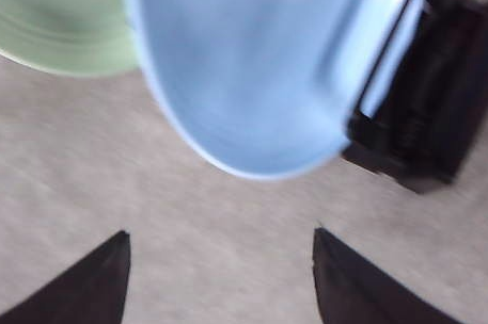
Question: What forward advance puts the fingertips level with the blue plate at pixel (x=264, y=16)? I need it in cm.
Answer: about 15.0 cm

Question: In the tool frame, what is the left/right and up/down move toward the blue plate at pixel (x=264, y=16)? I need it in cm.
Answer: right: 2.3 cm, then up: 3.7 cm

